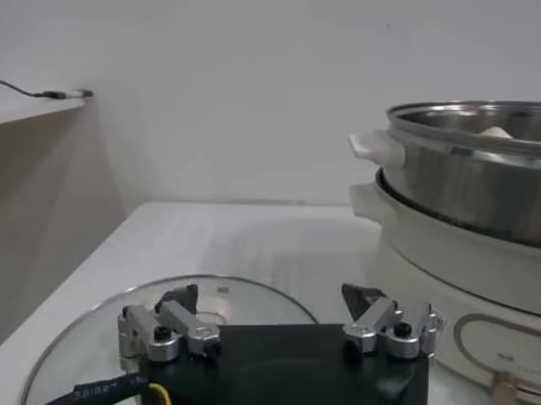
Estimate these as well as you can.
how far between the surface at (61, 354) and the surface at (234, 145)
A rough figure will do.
My estimate is 46 cm.

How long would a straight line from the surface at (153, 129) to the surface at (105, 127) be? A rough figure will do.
Looks like 10 cm.

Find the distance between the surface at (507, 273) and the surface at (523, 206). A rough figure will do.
About 5 cm apart.

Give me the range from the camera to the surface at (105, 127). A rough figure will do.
About 69 cm.

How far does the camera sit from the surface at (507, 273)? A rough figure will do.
The surface at (507, 273) sits about 28 cm away.

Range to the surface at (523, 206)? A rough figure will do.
Approximately 25 cm.

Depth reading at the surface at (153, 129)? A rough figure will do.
The depth is 69 cm.

